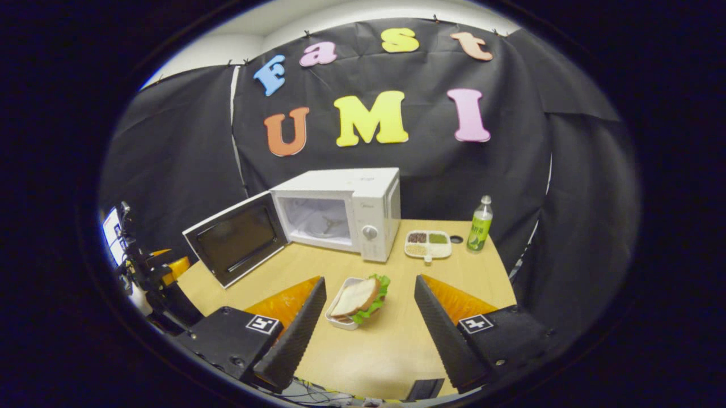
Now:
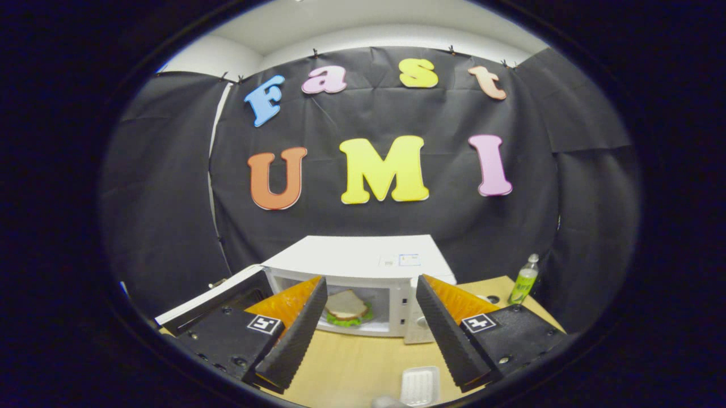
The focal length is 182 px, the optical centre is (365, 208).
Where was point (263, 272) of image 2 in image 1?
[270, 194]
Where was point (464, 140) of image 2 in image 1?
[443, 93]
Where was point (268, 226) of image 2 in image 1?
[283, 169]
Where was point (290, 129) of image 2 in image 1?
[294, 95]
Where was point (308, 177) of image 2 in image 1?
[311, 129]
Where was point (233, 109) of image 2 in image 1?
[245, 85]
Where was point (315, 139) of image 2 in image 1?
[314, 100]
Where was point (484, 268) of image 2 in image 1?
[463, 211]
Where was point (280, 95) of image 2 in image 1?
[283, 70]
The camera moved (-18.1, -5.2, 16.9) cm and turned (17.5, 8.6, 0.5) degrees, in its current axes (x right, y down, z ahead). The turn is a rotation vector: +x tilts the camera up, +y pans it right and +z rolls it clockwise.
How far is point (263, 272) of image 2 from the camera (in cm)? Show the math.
Match in image 1: (270, 194)
Lens distortion: too large to triangulate
Depth ~ 34.6 cm
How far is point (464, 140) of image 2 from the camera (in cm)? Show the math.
Match in image 1: (443, 93)
Lens distortion: too large to triangulate
Depth ~ 64.8 cm
